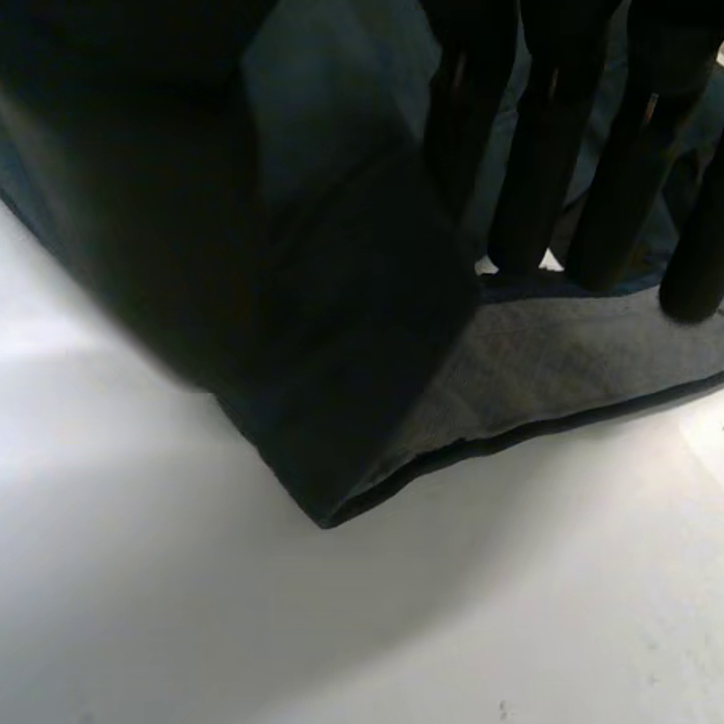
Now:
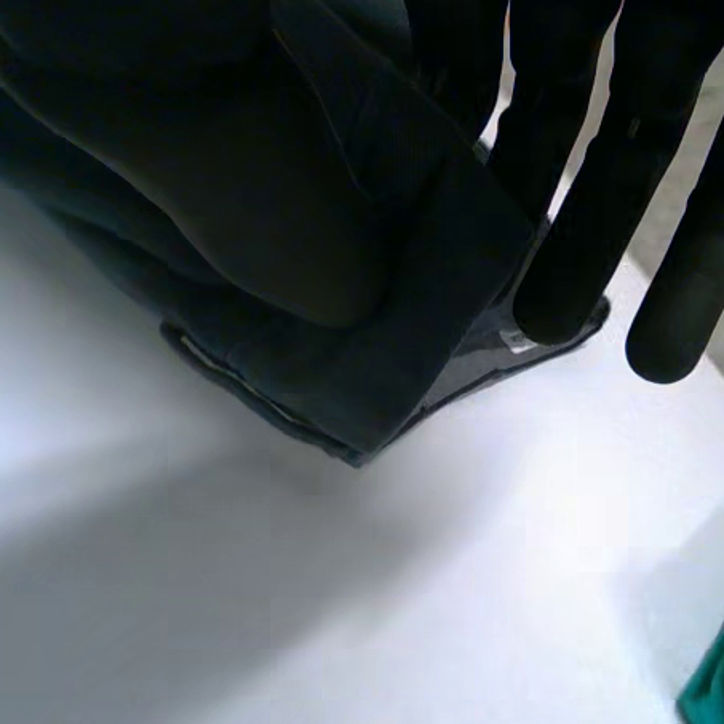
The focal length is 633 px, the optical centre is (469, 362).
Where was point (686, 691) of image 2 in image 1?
out of view
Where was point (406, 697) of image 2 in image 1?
out of view
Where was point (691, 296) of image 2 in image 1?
moved
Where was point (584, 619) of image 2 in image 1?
out of view
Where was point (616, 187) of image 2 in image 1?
moved
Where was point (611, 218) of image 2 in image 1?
moved
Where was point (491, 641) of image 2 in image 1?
out of view
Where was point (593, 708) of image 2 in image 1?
out of view
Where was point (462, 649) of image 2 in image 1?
out of view
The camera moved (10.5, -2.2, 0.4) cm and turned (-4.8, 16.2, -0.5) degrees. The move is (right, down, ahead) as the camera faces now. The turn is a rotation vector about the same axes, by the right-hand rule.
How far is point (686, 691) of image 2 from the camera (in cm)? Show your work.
Match in image 1: out of view, so can't triangulate
Estimated depth ≈ 29.1 cm
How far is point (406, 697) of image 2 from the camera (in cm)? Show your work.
Match in image 1: out of view, so can't triangulate
Estimated depth ≈ 20.2 cm
